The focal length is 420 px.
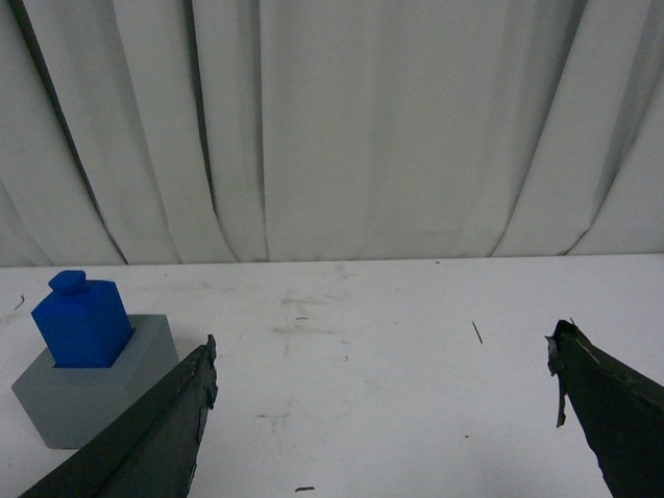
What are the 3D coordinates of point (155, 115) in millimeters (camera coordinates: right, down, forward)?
(-197, -150, 463)

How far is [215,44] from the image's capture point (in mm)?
424

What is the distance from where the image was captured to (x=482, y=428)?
37.9cm

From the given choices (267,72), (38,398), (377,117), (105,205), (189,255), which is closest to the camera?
(38,398)

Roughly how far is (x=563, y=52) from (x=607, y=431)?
48.9 cm

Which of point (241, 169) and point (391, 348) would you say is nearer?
point (391, 348)

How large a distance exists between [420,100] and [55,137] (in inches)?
16.95

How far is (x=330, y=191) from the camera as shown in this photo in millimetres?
541

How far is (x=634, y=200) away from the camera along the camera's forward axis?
567mm

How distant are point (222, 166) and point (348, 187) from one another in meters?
0.160

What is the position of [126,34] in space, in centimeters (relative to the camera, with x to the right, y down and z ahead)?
(-20.5, -21.4, 41.3)

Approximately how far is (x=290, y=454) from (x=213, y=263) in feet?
1.098

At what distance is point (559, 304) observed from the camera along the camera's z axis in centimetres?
53.8

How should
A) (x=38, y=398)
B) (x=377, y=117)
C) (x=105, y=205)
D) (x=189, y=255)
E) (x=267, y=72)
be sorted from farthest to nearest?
(x=189, y=255)
(x=105, y=205)
(x=377, y=117)
(x=267, y=72)
(x=38, y=398)

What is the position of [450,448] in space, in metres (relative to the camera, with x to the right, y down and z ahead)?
(0.105, 0.177, 0.363)

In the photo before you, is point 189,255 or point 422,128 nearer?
point 422,128

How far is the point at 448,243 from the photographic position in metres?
0.609

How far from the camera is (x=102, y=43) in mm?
428

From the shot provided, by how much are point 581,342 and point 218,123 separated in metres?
0.458

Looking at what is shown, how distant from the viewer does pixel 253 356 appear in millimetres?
461

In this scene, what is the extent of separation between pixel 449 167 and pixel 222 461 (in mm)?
414

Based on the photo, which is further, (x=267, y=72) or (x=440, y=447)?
(x=267, y=72)

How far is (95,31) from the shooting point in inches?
16.61
